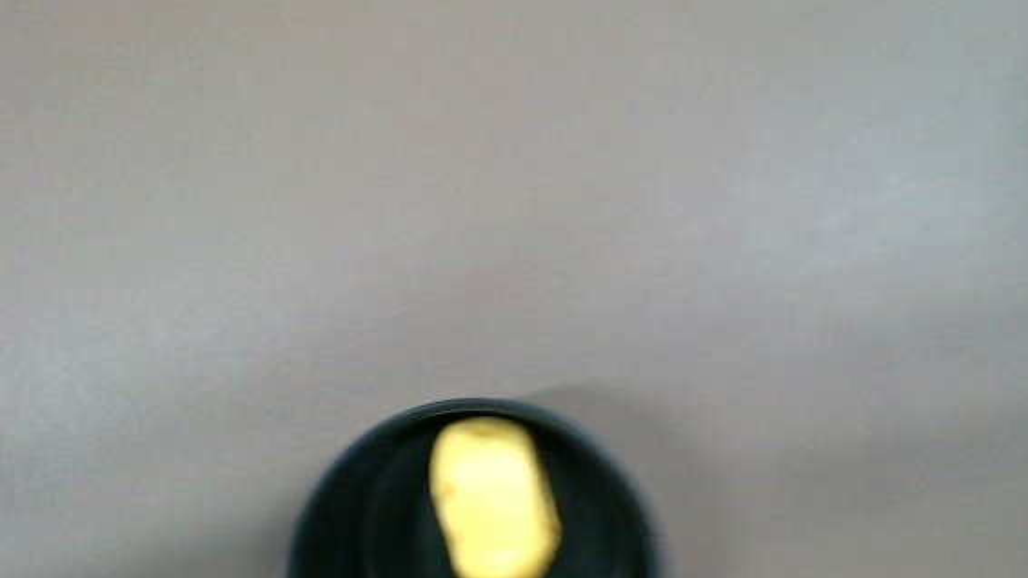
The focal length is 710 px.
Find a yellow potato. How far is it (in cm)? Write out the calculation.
Position in the image: (494, 502)
Edge pixels: (441, 522), (548, 489)
Apparent span = √((548 - 441)² + (522 - 489)²) = 112 px
Actual span ≈ 5.5 cm
Depth = focal length × actual span / apparent span = 710 × 5.5 / 112 = 34.9 cm
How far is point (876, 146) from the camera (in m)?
0.395
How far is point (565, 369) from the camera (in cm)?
39.5
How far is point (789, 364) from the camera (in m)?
0.395
